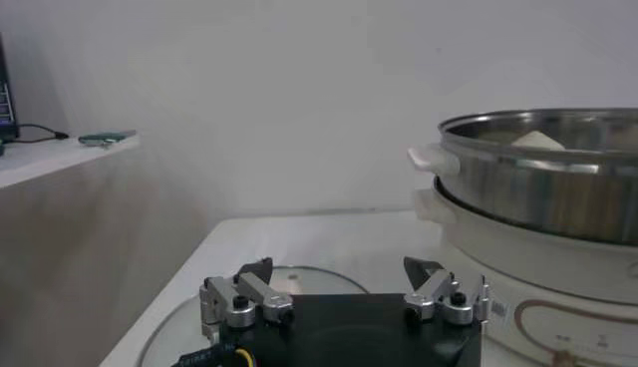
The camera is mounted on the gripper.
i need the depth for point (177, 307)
44.8 centimetres

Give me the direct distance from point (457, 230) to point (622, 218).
14.1 centimetres

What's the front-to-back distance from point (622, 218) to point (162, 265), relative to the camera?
56.1 centimetres

